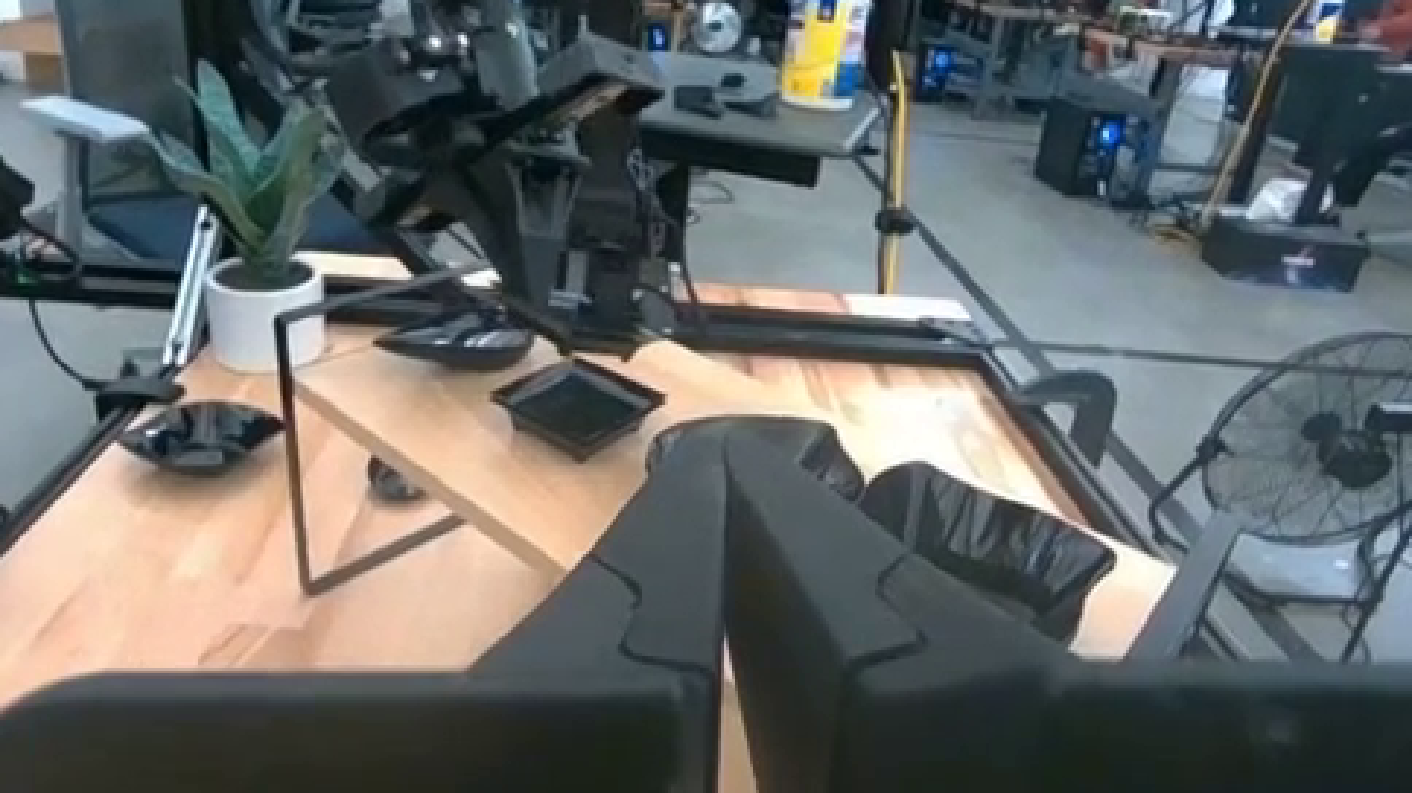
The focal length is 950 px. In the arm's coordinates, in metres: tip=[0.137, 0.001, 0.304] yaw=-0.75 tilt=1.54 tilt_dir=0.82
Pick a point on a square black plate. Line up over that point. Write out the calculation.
Square black plate: at (579, 406)
Spot straight below the gripper: below the image
Gap right in the image: about -0.023 m
Gap up in the image: about 0.311 m
Image right, in the arm's axes = (cos(yaw), sin(yaw)) = (cos(-0.75), sin(-0.75)) = (0.732, -0.682)
Image up, in the arm's axes = (-sin(yaw), cos(yaw)) = (0.682, 0.732)
Move = gap right * image right + gap up * image up = -0.023 * (0.732, -0.682) + 0.311 * (0.682, 0.732) = (0.195, 0.243) m
Goal = tip + move = (0.137, 0.001) + (0.195, 0.243) = (0.332, 0.244) m
Length of the move = sqrt(0.195^2 + 0.243^2) = 0.312 m
Already lined up (within 0.02 m)? 0.312 >= 0.02, so no
